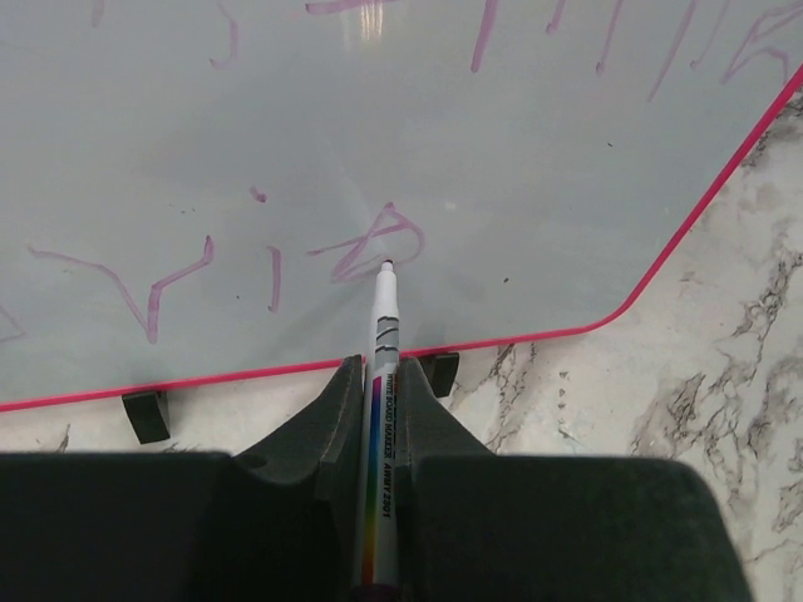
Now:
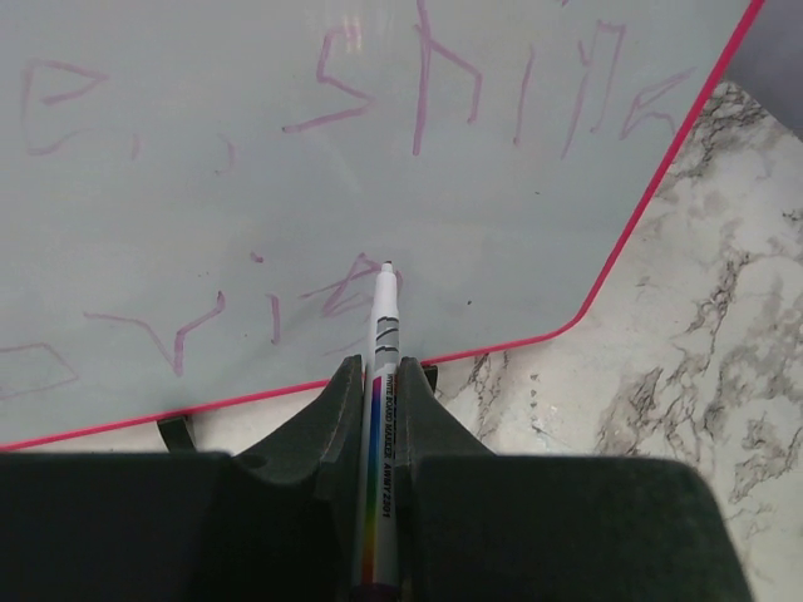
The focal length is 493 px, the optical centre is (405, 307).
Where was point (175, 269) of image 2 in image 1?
[150, 199]
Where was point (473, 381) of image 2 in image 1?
[495, 375]
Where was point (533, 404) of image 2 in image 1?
[561, 405]
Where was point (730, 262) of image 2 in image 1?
[782, 263]
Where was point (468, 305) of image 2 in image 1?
[504, 283]
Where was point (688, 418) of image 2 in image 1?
[730, 432]
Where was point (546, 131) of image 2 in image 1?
[638, 58]
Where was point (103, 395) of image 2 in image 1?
[58, 360]
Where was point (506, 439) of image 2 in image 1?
[529, 443]
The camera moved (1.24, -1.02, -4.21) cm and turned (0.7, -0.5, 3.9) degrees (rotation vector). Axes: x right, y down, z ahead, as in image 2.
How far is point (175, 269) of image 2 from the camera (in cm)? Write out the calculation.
Match in image 1: (150, 199)
Lens distortion: small
Without the rotation = (150, 199) rotated by (-0.7, 0.5, -3.9) degrees = (150, 223)
Disparity in y = 223 − 269 = -46 px
Pixels from centre = 223 − 307 = -84 px
Depth = (focal length × move down − pixels from centre × move ahead) / disparity = (493 × (-1.02) − (-84) × (-4.21)) / (-46) = (-502.86 − 353.64) / (-46) = -856.5 / (-46) = 18.6 cm
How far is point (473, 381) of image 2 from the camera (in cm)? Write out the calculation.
Match in image 1: (495, 375)
Lens distortion: small
Without the rotation = (495, 375) rotated by (-0.7, 0.5, -3.9) degrees = (504, 375)
Disparity in x = 504 − 473 = 31 px
Pixels from centre = 504 − 405 = 99 px
Depth = (focal length × move right − pixels from centre × move ahead) / disparity = (493 × 1.24 − 99 × (-4.21)) / 31 = (611.32 − (-416.79)) / 31 = 1028.11 / 31 = 33.2 cm
